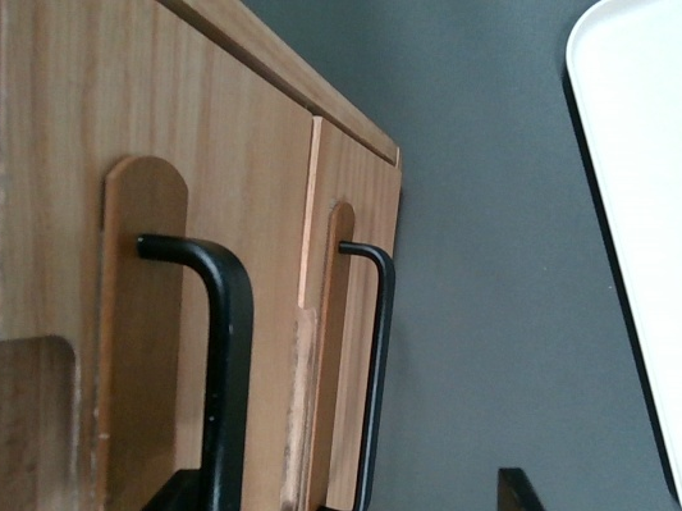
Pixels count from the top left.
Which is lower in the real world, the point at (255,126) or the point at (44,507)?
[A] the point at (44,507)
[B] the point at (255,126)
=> B
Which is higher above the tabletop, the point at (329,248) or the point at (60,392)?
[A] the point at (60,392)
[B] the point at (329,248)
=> A
